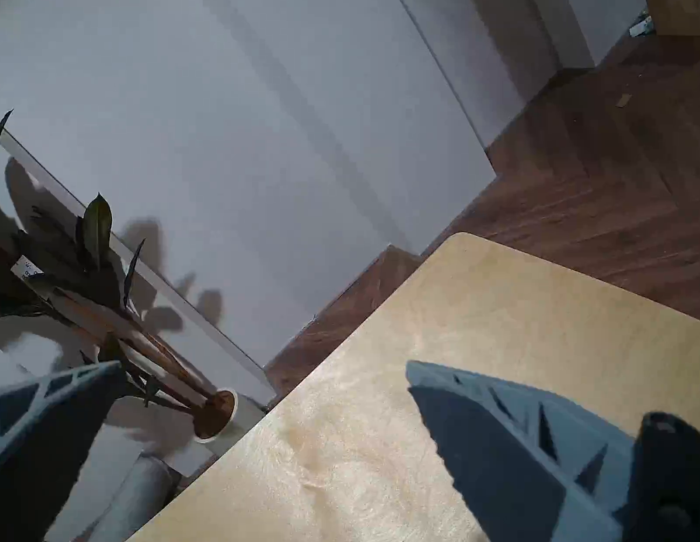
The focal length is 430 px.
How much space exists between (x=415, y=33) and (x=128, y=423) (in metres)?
1.749

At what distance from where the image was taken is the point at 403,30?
145.5 cm

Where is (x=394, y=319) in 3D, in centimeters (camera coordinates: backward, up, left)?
(-50.8, -5.7, -5.3)

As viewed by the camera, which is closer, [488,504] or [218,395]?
[488,504]

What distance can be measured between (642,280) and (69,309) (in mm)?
1611

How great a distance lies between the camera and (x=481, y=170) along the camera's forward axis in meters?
1.802

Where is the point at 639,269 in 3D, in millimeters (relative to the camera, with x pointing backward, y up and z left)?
(-1199, 0, -811)

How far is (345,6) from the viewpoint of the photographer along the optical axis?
1330 millimetres

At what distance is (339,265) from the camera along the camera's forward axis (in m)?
1.843

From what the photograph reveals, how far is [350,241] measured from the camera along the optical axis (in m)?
1.829

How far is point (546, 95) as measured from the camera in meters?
2.027

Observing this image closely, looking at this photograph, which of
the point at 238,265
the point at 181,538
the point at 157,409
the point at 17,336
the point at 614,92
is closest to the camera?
the point at 181,538

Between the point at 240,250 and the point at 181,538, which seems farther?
the point at 240,250

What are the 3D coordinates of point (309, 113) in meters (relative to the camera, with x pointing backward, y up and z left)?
(-1.506, 0.570, 0.134)

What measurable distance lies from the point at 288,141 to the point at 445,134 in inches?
23.79

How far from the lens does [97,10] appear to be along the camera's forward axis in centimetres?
112.4

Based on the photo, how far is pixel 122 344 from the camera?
4.089 ft

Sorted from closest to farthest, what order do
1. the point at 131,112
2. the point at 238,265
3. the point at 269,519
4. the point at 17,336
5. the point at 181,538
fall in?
the point at 269,519 → the point at 181,538 → the point at 17,336 → the point at 131,112 → the point at 238,265

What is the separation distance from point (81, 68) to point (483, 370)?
1429 millimetres

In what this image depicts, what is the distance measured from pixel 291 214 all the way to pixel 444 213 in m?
0.621

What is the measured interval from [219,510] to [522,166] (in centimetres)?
173.1

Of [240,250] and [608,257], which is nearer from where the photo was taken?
[608,257]

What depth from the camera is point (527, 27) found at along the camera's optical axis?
6.348ft
